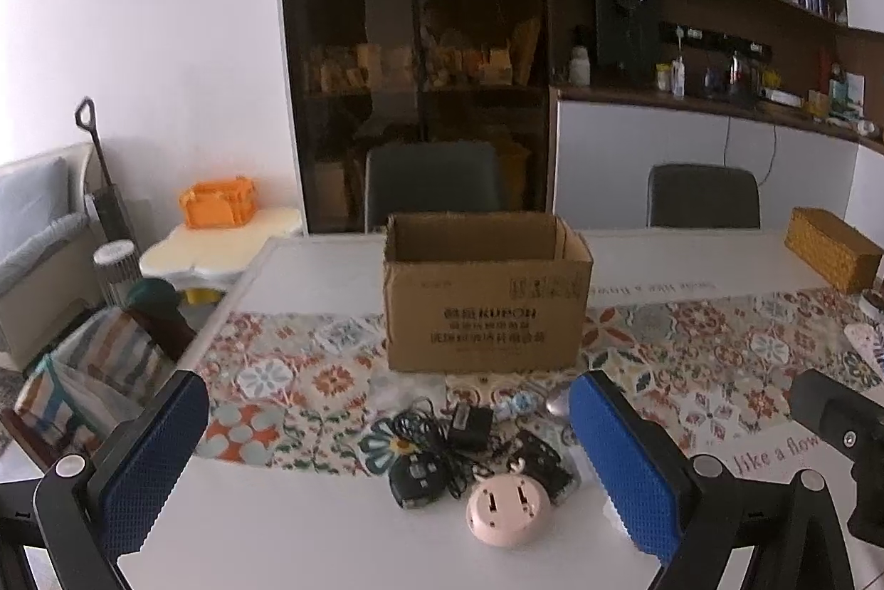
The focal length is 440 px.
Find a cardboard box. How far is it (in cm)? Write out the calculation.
Location: (482, 293)
Endpoints: (383, 293), (588, 291)
Size in the image = sqrt((588 - 383)^2 + (293 - 291)^2) = 205 px
Real size ≈ 23.0 cm
Distance from the camera = focal length * real size / size in the image = 440 * 23.0 / 205 = 49.4 cm
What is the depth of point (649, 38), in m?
1.333
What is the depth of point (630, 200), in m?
1.270
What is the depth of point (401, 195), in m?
1.181
